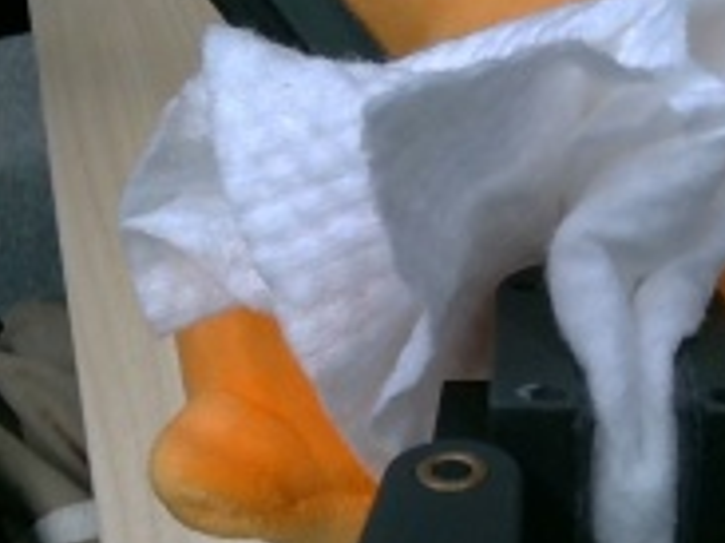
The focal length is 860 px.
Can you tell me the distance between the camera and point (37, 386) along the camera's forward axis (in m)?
0.36

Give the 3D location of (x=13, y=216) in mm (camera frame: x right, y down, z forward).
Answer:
(-520, -85, 1422)

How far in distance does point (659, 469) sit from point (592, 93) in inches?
1.52

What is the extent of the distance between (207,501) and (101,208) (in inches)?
7.42

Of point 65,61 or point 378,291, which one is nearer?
point 378,291

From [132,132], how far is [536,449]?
24.3cm

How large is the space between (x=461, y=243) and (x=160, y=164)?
42 millimetres

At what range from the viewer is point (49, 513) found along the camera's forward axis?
305 mm

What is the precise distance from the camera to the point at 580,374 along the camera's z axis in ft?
0.26

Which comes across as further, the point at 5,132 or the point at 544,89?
the point at 5,132

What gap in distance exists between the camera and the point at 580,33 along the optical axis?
0.310ft

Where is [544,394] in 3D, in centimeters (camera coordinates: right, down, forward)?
(1.6, 1.1, 7.6)

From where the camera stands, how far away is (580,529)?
75 millimetres

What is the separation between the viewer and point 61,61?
331 millimetres

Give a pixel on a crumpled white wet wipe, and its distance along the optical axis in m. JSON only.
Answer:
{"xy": [509, 168], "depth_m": 0.089}

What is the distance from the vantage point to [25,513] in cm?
31.6

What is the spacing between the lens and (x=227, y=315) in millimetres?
112

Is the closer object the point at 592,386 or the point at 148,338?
the point at 592,386
